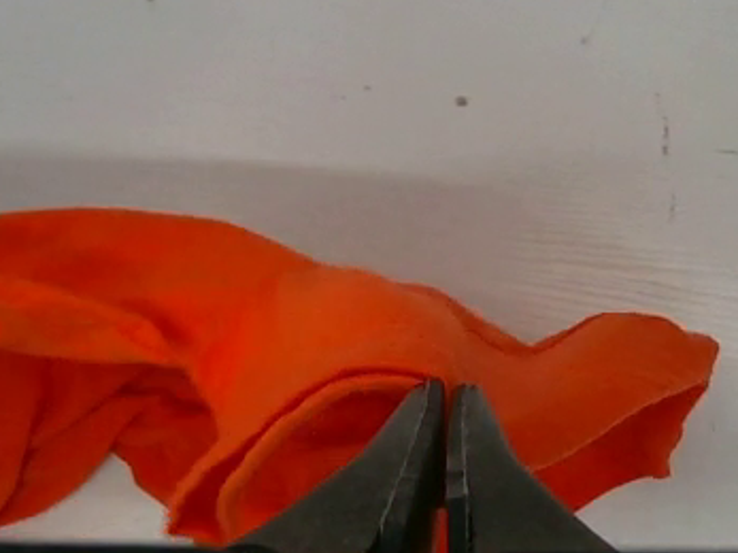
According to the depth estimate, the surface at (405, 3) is 47.6 cm from the camera.
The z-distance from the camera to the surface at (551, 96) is 44.2 cm.
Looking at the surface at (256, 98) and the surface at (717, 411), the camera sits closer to the surface at (717, 411).
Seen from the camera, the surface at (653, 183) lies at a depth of 41.9 cm.
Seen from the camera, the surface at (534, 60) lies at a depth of 44.8 cm.
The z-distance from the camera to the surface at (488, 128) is 45.2 cm.
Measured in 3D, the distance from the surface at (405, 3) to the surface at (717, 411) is 28.1 cm.
